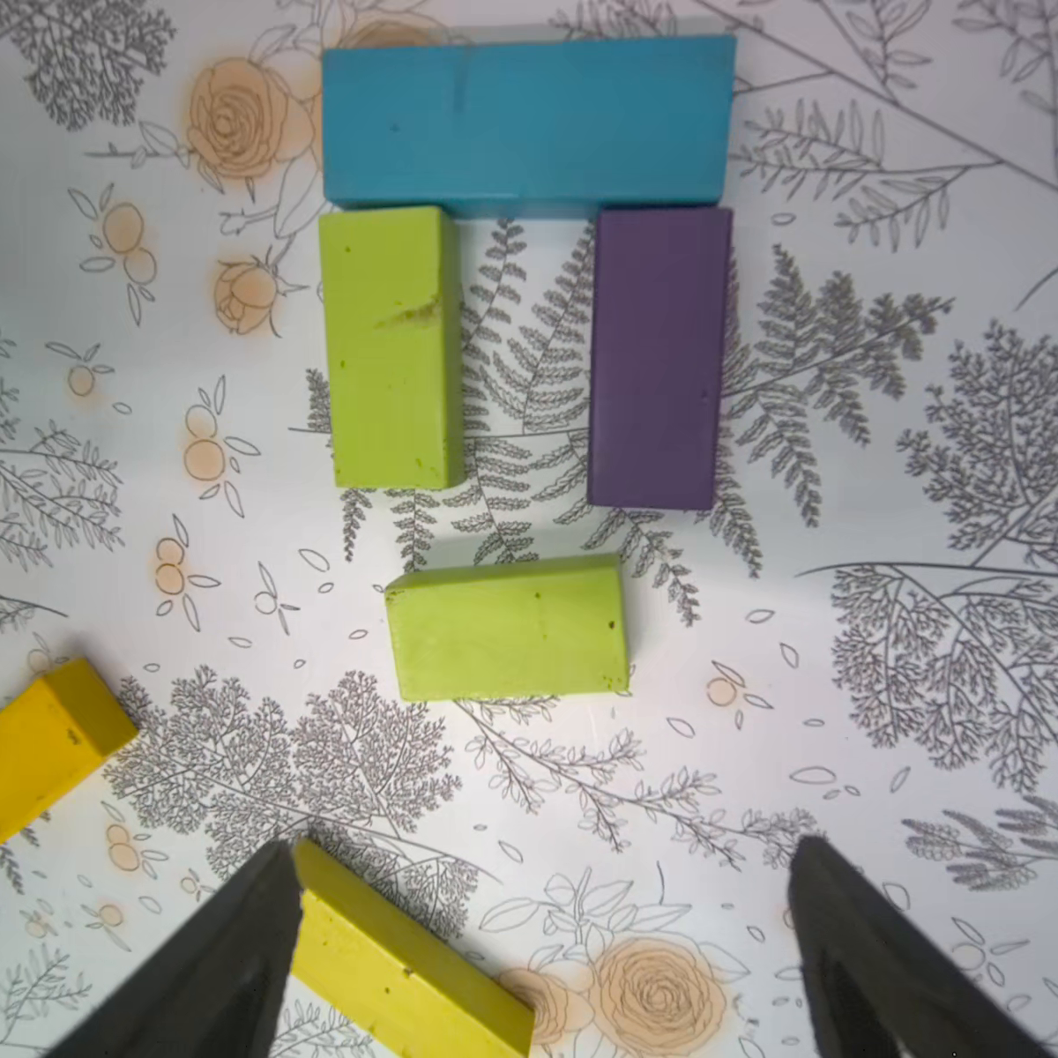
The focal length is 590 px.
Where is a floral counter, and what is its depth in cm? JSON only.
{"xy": [1056, 686], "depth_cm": 14.3}
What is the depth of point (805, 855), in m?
0.090
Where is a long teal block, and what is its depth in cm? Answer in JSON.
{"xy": [529, 122], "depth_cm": 12.6}
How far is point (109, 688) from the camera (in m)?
0.187
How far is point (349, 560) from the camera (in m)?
0.166
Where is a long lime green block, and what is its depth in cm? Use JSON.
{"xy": [393, 353], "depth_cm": 13.9}
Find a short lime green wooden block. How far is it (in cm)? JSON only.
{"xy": [510, 631], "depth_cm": 14.7}
